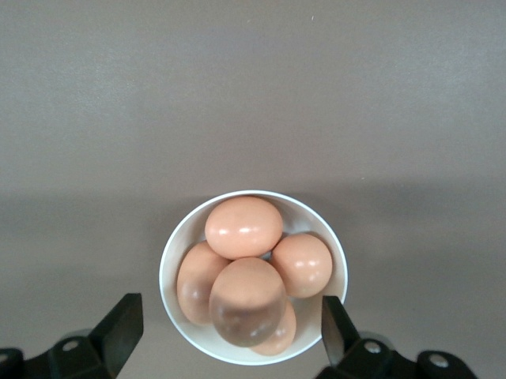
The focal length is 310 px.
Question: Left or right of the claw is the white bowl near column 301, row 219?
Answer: I'd say right.

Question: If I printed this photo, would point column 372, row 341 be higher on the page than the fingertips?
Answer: No.

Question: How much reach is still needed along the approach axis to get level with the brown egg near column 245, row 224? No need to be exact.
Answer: It's 1in.

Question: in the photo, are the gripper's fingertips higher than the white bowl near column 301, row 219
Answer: No.

